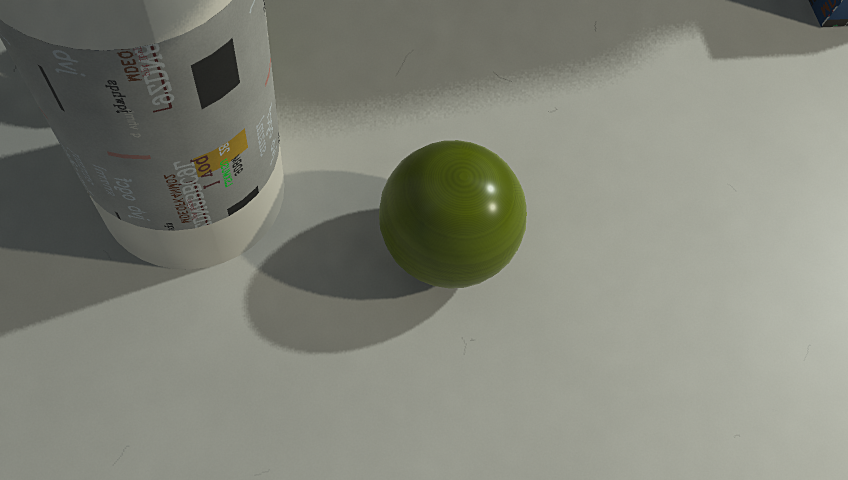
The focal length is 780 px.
| the spot at column 449, row 203 vs the spot at column 632, row 251 nearer | The spot at column 449, row 203 |
| range to the spot at column 501, row 191 | 0.328 m |
| camera range to the ball at pixel column 452, row 214 | 0.320 m |
| range to the spot at column 5, row 170 | 0.377 m |
| the spot at column 614, row 226 range from camera | 0.399 m |
| sensor-to-spot at column 374, row 196 distance | 0.392 m |
| the spot at column 191, row 232 distance from viewpoint | 0.333 m |
| spatial distance the ball at pixel column 452, row 214 to the spot at column 449, row 203 | 0.005 m |
